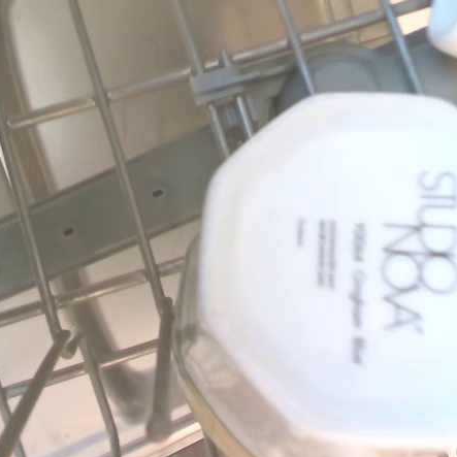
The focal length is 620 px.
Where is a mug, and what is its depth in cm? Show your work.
Location: (371, 278)
Endpoints: (378, 94), (378, 448)
Apparent size = 448 - 94 = 354 px
Actual size: about 6.5 cm
Distance = focal length * actual size / apparent size = 620 * 6.5 / 354 = 11.4 cm
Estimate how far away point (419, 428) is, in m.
0.099
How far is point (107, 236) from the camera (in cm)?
25.4
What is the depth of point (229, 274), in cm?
10.9
